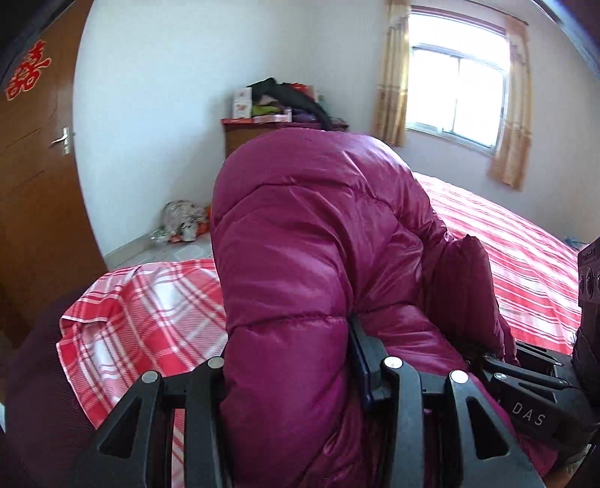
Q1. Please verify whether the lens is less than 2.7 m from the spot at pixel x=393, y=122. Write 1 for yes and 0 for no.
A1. 1

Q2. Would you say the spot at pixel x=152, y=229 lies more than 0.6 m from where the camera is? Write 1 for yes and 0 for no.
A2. 1

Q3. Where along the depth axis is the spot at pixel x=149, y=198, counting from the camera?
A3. 1.3 m.

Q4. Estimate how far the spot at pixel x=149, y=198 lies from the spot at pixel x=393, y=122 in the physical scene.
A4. 2.2 m.

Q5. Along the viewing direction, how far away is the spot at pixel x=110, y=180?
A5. 1.0 m.

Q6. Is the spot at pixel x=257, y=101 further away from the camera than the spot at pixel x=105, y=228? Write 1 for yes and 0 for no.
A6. 1

